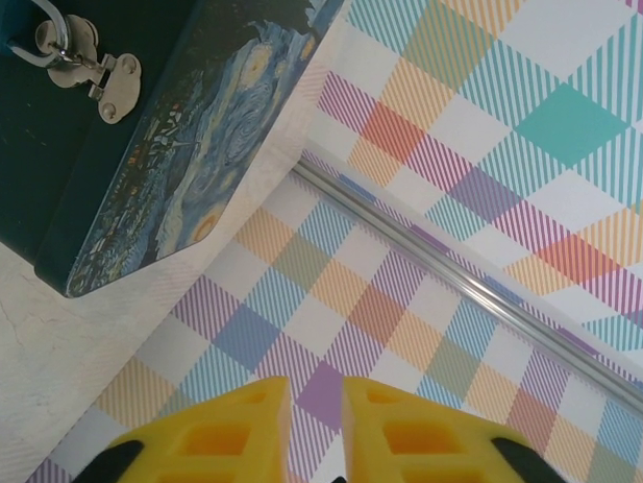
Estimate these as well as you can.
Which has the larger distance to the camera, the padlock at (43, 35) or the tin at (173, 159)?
The tin
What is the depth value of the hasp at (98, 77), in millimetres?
127 millimetres
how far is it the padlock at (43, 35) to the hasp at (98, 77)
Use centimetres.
2.1 centimetres
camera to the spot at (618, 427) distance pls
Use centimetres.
81.3 centimetres
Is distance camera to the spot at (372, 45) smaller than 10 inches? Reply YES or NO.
NO
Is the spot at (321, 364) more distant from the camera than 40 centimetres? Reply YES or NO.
YES
